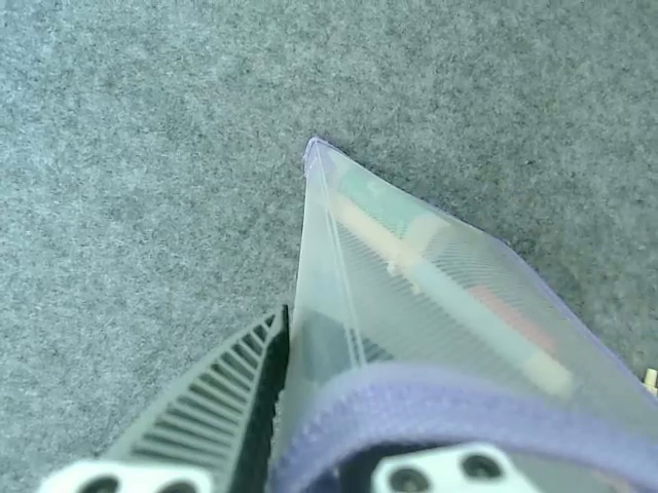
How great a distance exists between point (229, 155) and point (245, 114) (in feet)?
0.08

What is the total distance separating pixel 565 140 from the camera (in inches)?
11.38

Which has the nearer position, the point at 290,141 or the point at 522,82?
the point at 290,141

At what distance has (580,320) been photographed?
29.5 centimetres

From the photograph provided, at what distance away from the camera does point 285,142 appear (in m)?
0.26

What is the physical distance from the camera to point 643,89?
297 mm

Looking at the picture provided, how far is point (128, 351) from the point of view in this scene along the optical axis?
0.25m

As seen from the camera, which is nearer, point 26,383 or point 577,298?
point 26,383

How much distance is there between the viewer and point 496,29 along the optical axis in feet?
0.92

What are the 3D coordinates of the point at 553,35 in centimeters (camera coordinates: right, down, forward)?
(13.9, -12.9, 28.5)

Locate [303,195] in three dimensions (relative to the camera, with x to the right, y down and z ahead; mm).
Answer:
(-13, -29, 263)

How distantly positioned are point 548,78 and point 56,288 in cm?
30.8

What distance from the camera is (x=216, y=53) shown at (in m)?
0.25

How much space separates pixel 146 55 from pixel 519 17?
21.8 cm

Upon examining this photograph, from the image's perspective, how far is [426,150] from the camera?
27.4cm

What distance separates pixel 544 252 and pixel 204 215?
206mm

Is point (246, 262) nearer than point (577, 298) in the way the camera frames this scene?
Yes

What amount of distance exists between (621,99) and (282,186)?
8.75 inches

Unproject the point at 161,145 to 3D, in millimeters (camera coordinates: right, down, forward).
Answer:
(-88, -54, 250)

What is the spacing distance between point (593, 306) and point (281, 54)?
0.25m

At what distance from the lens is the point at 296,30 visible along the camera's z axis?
258 millimetres
